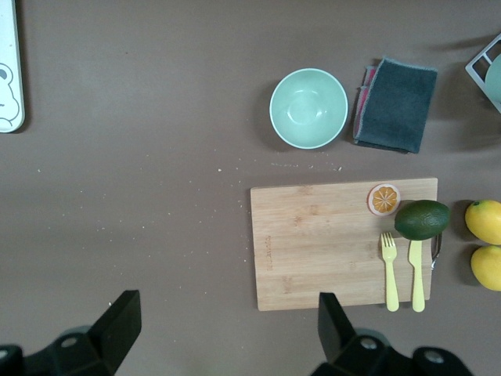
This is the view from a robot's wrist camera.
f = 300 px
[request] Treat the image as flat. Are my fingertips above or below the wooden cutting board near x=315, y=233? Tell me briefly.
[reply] In the image, the fingertips are below the wooden cutting board near x=315, y=233.
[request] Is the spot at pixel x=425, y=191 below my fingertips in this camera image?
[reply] No.
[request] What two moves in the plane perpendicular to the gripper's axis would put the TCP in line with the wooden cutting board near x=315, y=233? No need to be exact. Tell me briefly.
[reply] You'd move 13cm to the right and 6cm down.
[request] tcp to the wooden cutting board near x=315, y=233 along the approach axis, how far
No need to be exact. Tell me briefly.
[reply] 37cm or so.
